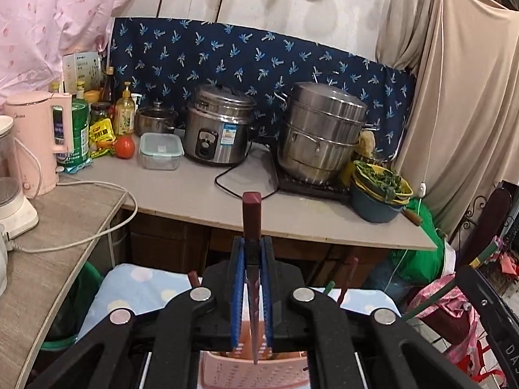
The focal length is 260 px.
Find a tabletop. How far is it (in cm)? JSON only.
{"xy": [295, 214], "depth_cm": 79.4}
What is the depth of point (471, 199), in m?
1.036
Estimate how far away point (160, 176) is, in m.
0.803
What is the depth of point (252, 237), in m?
0.107
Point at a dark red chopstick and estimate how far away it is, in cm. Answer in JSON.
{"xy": [252, 239], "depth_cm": 10.7}
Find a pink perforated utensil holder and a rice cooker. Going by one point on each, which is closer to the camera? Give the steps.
Pink perforated utensil holder: pixel (252, 374), depth ~ 27.5 cm
Rice cooker: pixel (220, 131), depth ~ 88.0 cm
Depths: 27.5 < 88.0
Closer to the camera: pink perforated utensil holder
